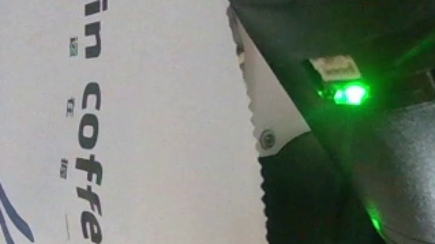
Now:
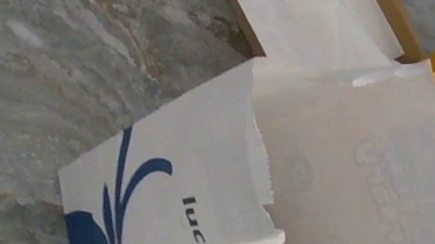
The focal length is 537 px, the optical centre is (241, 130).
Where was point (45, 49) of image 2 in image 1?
out of view
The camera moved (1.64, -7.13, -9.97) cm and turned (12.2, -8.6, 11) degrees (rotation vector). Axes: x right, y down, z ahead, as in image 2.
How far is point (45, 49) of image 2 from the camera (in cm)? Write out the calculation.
Match in image 1: out of view, so can't triangulate
Depth by eye ≈ 46.6 cm
